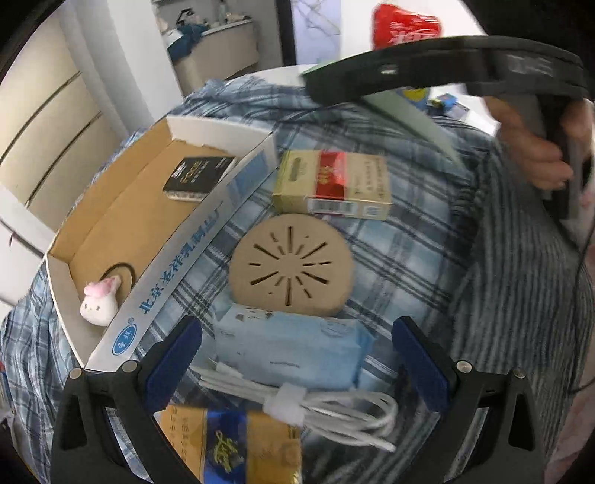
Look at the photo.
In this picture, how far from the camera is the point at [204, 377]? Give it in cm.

10.4

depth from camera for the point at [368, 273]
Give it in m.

0.155

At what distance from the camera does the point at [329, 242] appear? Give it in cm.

14.9

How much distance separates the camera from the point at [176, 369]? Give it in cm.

7.4

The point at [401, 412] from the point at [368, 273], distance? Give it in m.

0.096

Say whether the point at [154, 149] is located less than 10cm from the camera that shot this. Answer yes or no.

No

